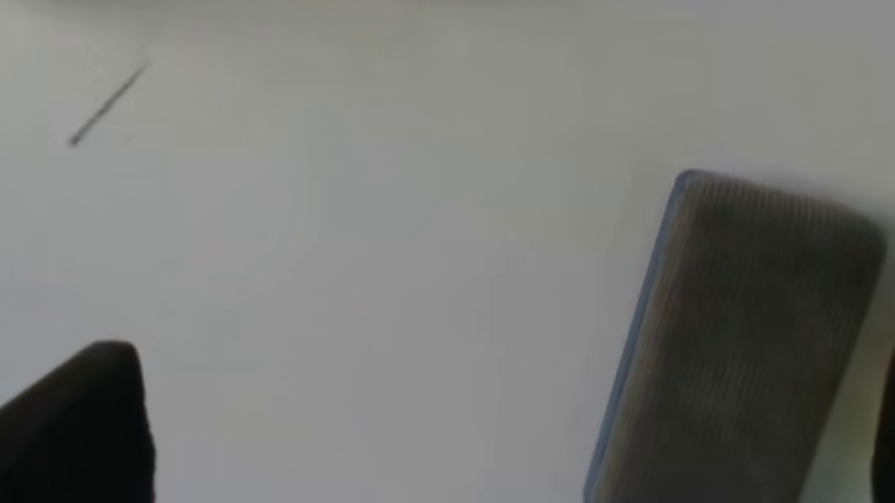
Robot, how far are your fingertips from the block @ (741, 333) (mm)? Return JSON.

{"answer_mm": 165}

